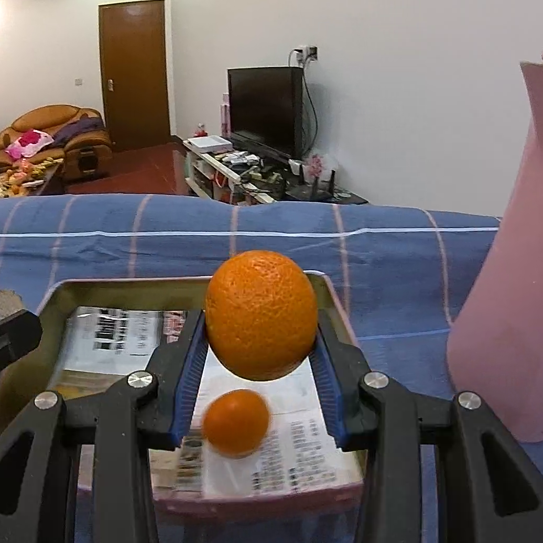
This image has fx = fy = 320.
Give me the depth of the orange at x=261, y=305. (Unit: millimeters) 95 mm
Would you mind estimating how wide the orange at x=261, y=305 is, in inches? 1.4 in
